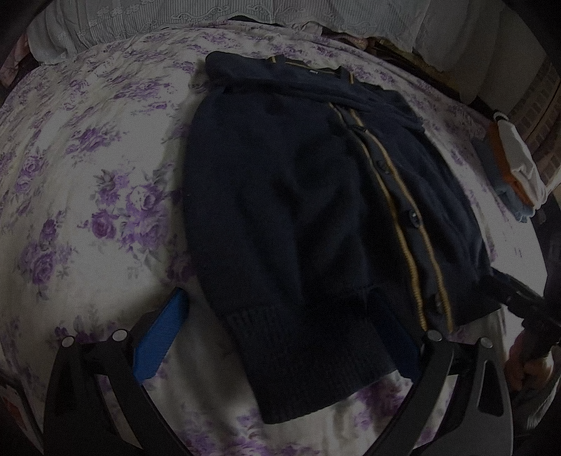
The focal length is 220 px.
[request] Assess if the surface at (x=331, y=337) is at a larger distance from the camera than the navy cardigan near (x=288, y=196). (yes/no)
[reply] No
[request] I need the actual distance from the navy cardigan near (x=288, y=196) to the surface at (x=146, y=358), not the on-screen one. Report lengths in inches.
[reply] 4.9
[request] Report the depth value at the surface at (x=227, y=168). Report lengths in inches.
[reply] 5.8
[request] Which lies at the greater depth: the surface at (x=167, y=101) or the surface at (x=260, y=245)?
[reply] surface at (x=167, y=101)
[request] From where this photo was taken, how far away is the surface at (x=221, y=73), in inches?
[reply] 7.8
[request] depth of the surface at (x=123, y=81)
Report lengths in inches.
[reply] 7.1
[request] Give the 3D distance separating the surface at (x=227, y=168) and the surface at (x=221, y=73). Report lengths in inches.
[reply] 6.0
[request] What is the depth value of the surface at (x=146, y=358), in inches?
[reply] 2.4
